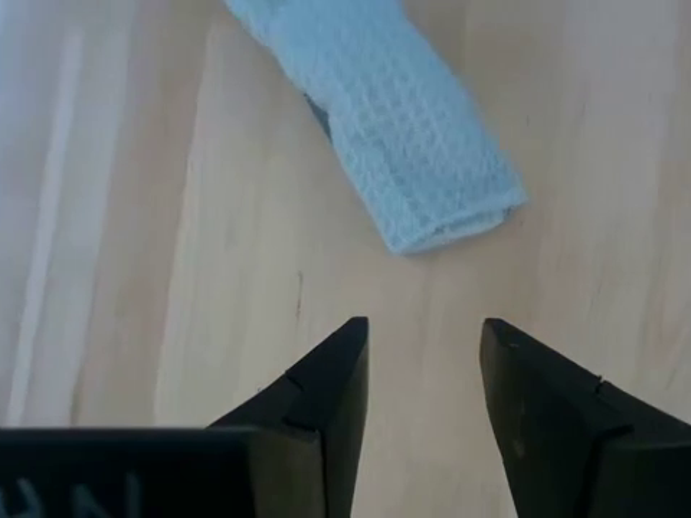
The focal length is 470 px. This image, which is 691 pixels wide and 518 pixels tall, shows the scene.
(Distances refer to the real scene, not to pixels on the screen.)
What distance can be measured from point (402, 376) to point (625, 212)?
12.6 cm

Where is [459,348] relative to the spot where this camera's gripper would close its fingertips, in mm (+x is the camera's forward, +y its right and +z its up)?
(106, 34, -22)

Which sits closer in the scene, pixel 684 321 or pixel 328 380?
pixel 328 380

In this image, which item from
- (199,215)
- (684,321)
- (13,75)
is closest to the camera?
(684,321)

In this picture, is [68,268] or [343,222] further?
[68,268]

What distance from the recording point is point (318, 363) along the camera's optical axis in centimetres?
8.1

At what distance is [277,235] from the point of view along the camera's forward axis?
0.24 m

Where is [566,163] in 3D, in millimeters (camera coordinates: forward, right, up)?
(206, 101, 44)

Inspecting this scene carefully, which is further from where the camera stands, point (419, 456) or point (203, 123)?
point (203, 123)

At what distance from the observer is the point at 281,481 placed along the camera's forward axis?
0.05 meters

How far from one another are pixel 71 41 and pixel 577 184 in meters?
0.29

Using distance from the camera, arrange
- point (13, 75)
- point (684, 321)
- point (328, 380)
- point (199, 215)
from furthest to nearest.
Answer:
point (13, 75)
point (199, 215)
point (684, 321)
point (328, 380)

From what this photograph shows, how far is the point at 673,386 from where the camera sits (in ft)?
0.61

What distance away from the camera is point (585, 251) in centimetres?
20.1

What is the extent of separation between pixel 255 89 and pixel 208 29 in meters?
0.05

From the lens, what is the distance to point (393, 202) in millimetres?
183

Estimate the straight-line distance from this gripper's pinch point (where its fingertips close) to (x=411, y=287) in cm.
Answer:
11.5

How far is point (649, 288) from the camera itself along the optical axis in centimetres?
19.2

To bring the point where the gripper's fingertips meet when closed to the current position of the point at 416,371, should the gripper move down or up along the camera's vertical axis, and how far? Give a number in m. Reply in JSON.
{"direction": "down", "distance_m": 0.034}

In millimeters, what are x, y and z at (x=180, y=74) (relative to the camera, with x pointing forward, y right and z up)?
(265, -90, 102)

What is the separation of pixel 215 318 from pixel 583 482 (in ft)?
0.71

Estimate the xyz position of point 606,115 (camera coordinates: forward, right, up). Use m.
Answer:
(0.202, 0.119, 0.065)

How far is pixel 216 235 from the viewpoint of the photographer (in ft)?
0.83

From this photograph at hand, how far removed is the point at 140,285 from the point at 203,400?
7.2 cm

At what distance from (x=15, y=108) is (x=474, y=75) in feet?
0.89

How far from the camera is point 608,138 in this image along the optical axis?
20.1 cm

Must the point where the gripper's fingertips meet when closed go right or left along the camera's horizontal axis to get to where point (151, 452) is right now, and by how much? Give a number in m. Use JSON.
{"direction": "left", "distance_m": 0.034}
